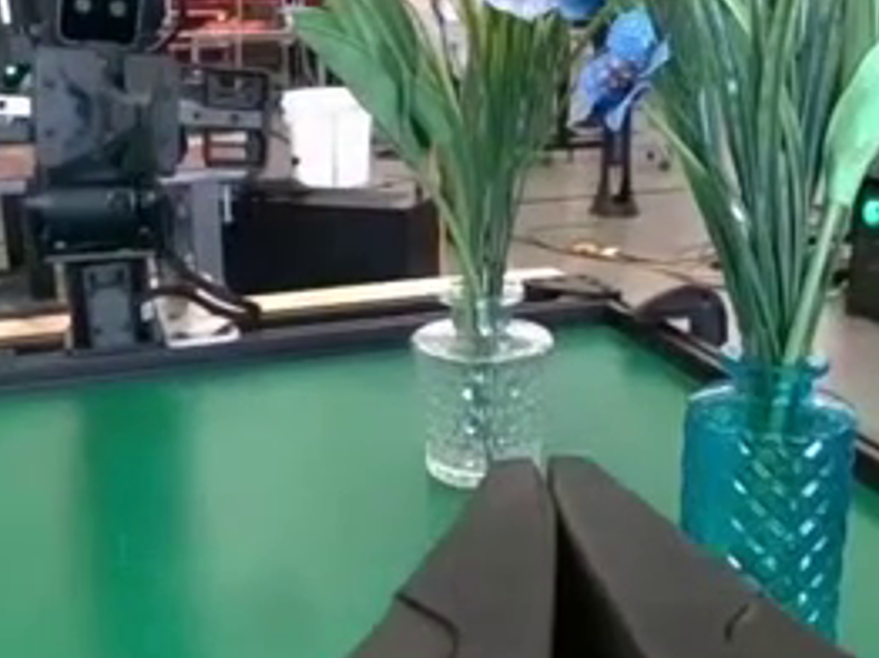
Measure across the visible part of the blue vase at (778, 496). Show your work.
True size ≈ 5.3 cm
Endpoints: (683, 490), (851, 502)
Size in the image = sqrt((851 - 683)^2 + (502 - 490)^2) = 168 px
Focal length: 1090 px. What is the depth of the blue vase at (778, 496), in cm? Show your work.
Distance = focal length * true size / size in the image = 1090 * 5.3 / 168 = 34.4 cm
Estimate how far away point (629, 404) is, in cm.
66.9
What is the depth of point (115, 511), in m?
0.544
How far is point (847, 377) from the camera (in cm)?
313.4
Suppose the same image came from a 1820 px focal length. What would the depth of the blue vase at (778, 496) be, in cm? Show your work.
Distance = focal length * true size / size in the image = 1820 * 5.3 / 168 = 57.4 cm
